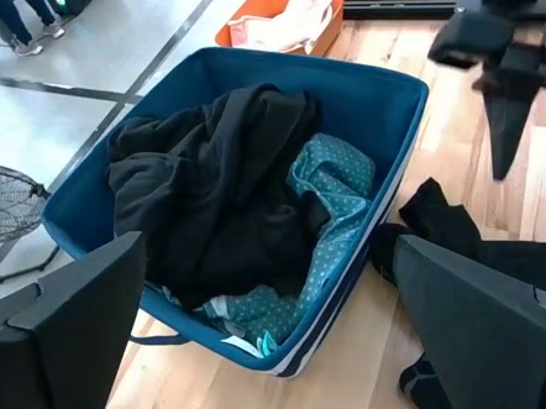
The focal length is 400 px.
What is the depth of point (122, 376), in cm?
40.4
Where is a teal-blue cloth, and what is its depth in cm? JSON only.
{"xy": [332, 172], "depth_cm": 40.2}
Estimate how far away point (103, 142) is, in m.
0.428
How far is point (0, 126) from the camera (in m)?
2.457
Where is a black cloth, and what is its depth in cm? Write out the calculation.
Pixel: (200, 161)
Opposite edges: (206, 105), (237, 294)
Apparent size = sqrt((237 - 206)^2 + (294 - 105)^2) = 192 px
Actual size: about 20.3 cm
Depth = focal length * actual size / apparent size = 400 * 20.3 / 192 = 42.3 cm
